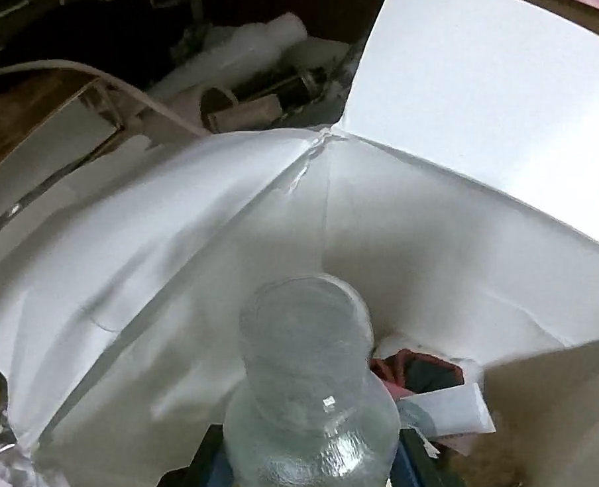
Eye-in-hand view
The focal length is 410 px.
> Guess how far the bottle at pixel (312, 452) is from the lens. Roughly is fine.
9 centimetres
> Guess how far the white-lined box at pixel (526, 160) is from the lens. Roughly is fine.
12 centimetres
> Guess how far the spot at pixel (400, 328) is from the lens. Roughly is fine.
21 centimetres
> Guess how far the spot at pixel (293, 220) is from the lens. Roughly is fine.
16 centimetres
> Guess how far the spot at pixel (25, 432) is from the lens. Roughly is fine.
9 centimetres
> Guess how far the spot at pixel (125, 103) is from the lens. Roughly is fine.
24 centimetres
> How far is the spot at pixel (49, 201) from where the picture was taken? Roughly is fine.
21 centimetres
> Estimate how far from the lens the spot at pixel (323, 187) is. Roughly is fine.
16 centimetres
